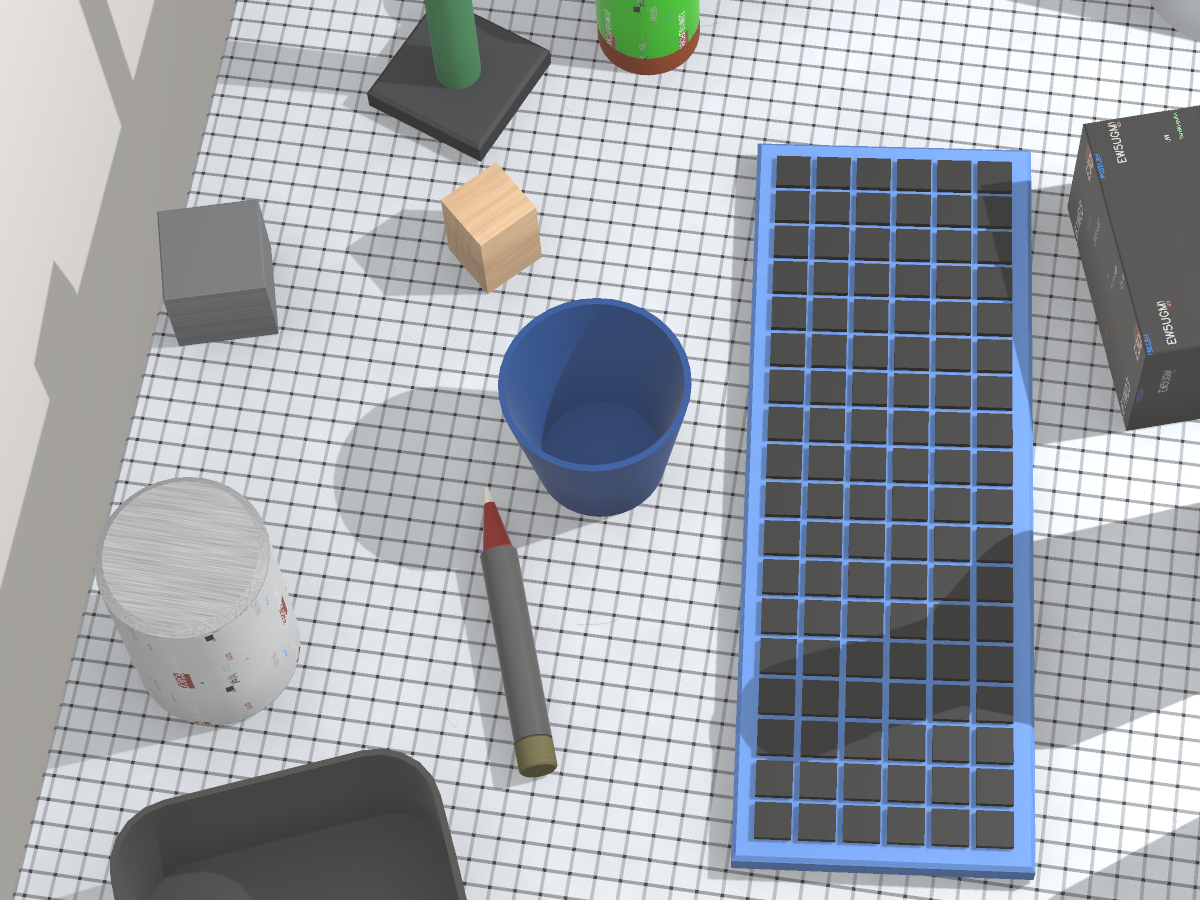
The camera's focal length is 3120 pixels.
Set the gripper width for the block at (217, 272): how wide is it?
about 0.05 metres
Does the can at (198, 599) measure wider than 0.05 metres across? (yes/no)
yes
Depth of the can at (198, 599) from the viewer?
about 1.30 metres
Using depth, how far is the can at (198, 599) from the cup at (596, 402)?
about 0.24 metres
